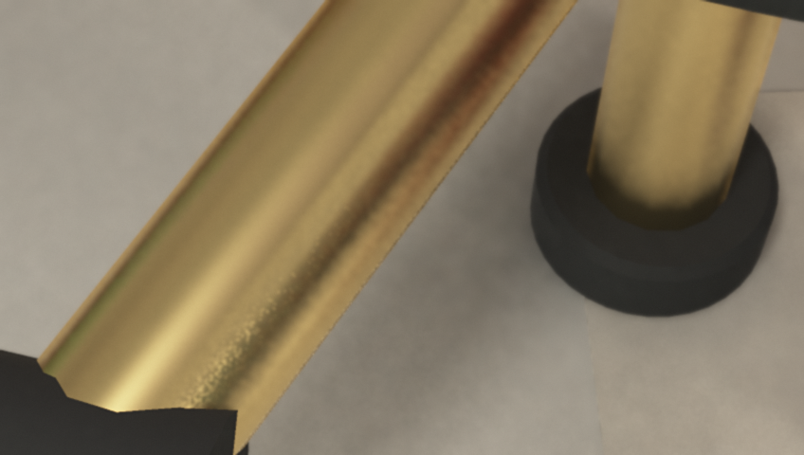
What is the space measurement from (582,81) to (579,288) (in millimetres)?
108

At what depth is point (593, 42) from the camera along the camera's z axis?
78.0cm

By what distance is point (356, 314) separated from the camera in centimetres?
70.6

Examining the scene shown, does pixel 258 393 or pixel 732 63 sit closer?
pixel 258 393

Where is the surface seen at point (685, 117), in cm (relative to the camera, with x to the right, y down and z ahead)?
(9.8, -3.8, 62.3)

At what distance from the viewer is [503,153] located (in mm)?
748

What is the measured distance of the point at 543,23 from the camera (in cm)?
49.0

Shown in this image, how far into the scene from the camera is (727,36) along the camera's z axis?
1.921ft

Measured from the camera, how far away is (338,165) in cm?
45.7

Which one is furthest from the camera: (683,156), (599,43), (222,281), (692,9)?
(599,43)

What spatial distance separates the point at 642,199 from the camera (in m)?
0.671

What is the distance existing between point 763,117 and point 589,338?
0.432 ft

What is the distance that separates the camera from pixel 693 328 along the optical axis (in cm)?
70.3

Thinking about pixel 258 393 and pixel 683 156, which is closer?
pixel 258 393

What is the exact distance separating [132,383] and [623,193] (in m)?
0.285

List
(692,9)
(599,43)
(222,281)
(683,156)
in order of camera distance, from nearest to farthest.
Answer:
(222,281), (692,9), (683,156), (599,43)

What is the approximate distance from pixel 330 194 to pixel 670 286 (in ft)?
0.845

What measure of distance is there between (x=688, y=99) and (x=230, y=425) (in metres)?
0.240

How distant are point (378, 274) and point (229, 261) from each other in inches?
10.73

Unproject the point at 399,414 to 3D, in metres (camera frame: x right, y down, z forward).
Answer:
(-0.001, 0.071, 0.683)

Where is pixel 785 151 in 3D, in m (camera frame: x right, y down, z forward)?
(0.158, -0.032, 0.749)

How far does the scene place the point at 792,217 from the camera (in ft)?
2.399

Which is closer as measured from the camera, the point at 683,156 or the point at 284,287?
the point at 284,287
